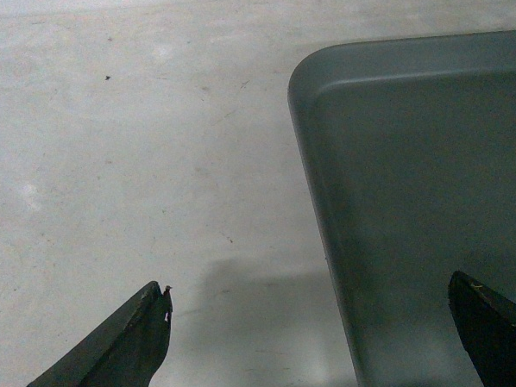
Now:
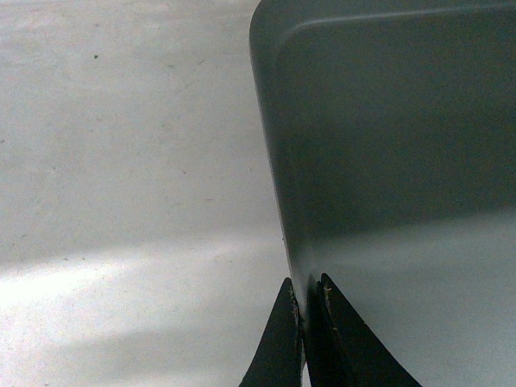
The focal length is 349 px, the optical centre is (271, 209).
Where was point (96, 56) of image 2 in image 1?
[108, 77]
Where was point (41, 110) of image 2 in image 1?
[32, 149]
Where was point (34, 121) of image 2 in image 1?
[21, 164]
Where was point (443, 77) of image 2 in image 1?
out of view
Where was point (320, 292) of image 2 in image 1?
on the gripper
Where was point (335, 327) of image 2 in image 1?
on the gripper
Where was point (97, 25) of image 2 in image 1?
[110, 39]
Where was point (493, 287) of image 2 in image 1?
out of view
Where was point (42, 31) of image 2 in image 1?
[41, 47]
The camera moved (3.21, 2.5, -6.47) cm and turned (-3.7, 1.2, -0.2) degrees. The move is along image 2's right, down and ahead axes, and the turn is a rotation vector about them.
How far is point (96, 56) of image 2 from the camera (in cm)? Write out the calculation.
Same point in image 1: (108, 77)
Lens distortion: small
Without the rotation = (108, 77) rotated by (3.7, -1.2, 0.2) degrees = (95, 48)
Disparity in y = 48 - 56 = -8 px, too small to triangulate
Depth ≈ 24.6 cm
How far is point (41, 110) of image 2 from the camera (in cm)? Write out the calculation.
Same point in image 1: (32, 149)
Lens distortion: small
Without the rotation = (32, 149) rotated by (3.7, -1.2, 0.2) degrees = (18, 124)
Disparity in x = 18 - 41 = -23 px
Pixels from centre = 18 - 271 = -253 px
Depth = (focal length × move right - pixels from centre × move ahead) / disparity = (349 × 3.21 - (-253) × (-6.47)) / (-23) = (1120.29 - 1636.91) / (-23) = -516.62 / (-23) = 22.5 cm
